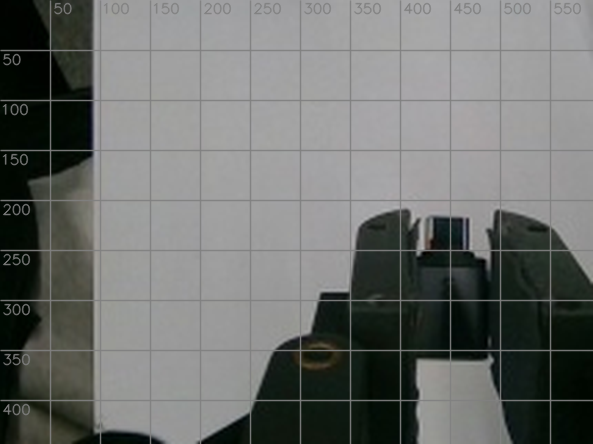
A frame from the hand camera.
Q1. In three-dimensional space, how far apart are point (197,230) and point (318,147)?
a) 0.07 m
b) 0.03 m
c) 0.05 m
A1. c

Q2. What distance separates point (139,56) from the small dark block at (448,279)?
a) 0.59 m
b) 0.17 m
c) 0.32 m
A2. b

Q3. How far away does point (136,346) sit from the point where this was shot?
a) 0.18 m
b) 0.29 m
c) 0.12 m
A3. a

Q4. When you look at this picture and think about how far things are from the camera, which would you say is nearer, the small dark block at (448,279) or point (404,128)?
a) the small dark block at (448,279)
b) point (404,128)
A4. a

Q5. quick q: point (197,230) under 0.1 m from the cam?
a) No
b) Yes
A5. a

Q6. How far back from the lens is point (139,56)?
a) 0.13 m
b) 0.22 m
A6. b

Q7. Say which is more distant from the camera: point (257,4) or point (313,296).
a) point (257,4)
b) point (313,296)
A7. a

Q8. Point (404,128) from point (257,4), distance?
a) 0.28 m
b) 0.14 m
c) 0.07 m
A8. c

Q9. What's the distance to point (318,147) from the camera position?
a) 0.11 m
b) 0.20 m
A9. b

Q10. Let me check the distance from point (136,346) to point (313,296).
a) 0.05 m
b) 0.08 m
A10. a

